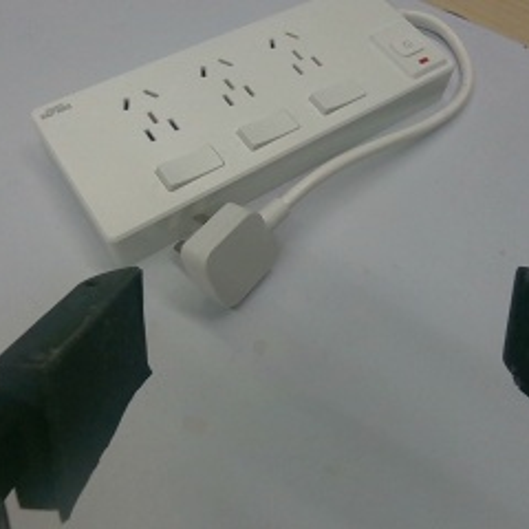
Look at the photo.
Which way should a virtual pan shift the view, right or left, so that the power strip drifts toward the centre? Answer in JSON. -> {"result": "left"}
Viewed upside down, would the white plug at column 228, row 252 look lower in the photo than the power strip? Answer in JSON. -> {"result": "no"}
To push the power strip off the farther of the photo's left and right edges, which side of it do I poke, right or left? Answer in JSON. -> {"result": "left"}
